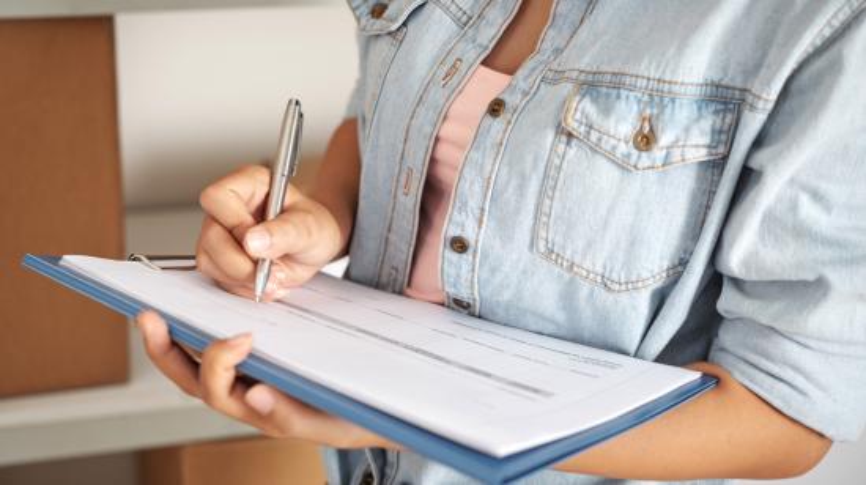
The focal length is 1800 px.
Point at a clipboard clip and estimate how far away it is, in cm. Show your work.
Position in the image: (164, 262)
Edges: (126, 259), (194, 263)
Span in the image = √((194 − 126)² + (263 − 259)²) = 68 px
Real span ≈ 4.3 cm
Distance from the camera = focal length × real span / span in the image = 1800 × 4.3 / 68 = 113.8 cm
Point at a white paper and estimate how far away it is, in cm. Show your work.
Position in the image: (411, 356)
Edges: (66, 262), (690, 380)
Span in the image = √((690 − 66)² + (380 − 262)²) = 635 px
Real span ≈ 34.0 cm
Distance from the camera = focal length × real span / span in the image = 1800 × 34.0 / 635 = 96.4 cm
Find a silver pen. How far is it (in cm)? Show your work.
Position in the image: (281, 180)
Edges: (257, 301), (296, 99)
Span in the image = √((296 − 257)² + (301 − 99)²) = 206 px
Real span ≈ 12.5 cm
Distance from the camera = focal length × real span / span in the image = 1800 × 12.5 / 206 = 109.2 cm
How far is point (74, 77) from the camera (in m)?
1.41
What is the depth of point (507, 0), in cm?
114.1
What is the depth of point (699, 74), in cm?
100.8
